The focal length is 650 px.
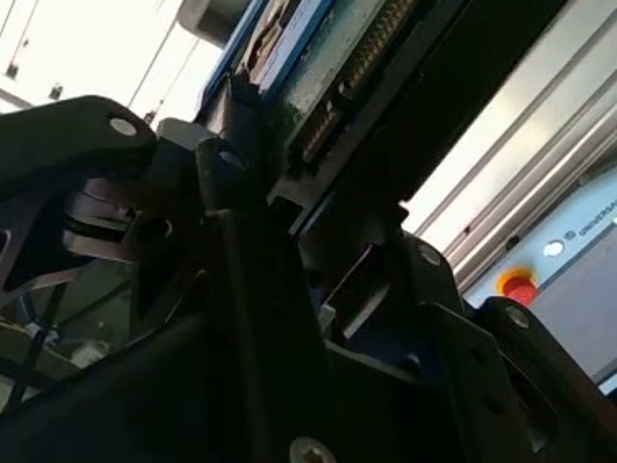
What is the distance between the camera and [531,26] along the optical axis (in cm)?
10.9

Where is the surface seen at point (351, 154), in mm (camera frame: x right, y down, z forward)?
(8, -14, 122)

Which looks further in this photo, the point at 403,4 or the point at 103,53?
the point at 103,53

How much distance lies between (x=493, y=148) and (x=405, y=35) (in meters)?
0.508

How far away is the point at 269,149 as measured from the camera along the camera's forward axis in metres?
0.136

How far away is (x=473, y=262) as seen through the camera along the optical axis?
67.6 cm

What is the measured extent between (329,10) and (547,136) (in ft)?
1.619

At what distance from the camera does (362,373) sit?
9.4cm

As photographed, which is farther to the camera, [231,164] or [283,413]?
[231,164]

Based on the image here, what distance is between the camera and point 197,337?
8.3 centimetres

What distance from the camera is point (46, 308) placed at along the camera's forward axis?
1402 millimetres

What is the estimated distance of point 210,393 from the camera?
77 millimetres

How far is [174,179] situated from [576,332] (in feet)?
2.149

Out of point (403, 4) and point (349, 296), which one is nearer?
point (403, 4)

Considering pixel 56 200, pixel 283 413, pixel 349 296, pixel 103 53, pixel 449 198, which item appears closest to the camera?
pixel 283 413

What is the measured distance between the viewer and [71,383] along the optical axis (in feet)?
0.223

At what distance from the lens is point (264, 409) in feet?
0.226

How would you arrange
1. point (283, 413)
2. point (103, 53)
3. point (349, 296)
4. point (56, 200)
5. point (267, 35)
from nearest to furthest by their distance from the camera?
1. point (283, 413)
2. point (56, 200)
3. point (349, 296)
4. point (267, 35)
5. point (103, 53)

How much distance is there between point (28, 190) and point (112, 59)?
0.479 m

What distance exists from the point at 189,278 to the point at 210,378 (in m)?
0.024

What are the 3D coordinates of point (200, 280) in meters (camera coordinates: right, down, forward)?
(-0.016, 0.007, 0.094)

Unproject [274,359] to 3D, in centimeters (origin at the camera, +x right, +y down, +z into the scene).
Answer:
(-0.4, 1.5, 7.6)

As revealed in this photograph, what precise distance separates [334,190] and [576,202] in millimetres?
519
